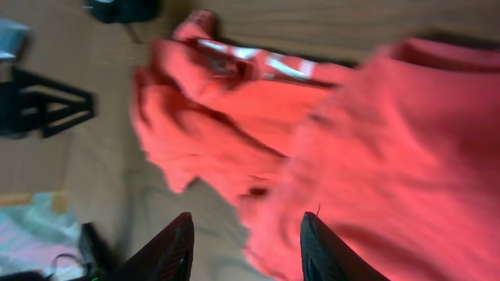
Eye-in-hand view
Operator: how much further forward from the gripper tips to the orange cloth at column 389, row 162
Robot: Approximately 3 inches.
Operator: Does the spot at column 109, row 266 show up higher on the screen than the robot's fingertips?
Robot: No.
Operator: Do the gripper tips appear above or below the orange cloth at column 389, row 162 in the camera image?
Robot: In the camera image, the gripper tips are below the orange cloth at column 389, row 162.
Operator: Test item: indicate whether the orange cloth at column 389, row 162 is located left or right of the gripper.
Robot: Right, judging by the image.
